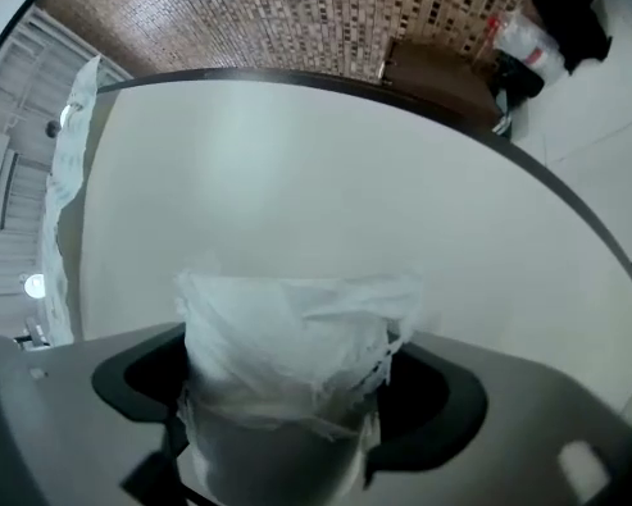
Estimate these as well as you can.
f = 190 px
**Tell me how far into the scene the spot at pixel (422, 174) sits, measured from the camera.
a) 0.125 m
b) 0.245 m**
a) 0.125 m

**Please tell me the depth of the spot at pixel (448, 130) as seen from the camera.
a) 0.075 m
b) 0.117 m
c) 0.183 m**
b) 0.117 m

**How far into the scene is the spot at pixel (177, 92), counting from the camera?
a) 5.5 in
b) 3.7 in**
a) 5.5 in

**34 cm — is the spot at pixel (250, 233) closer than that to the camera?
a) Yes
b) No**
a) Yes

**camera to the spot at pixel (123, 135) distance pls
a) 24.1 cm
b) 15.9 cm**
b) 15.9 cm

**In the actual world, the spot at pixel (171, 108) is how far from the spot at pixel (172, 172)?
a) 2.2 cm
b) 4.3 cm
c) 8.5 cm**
c) 8.5 cm

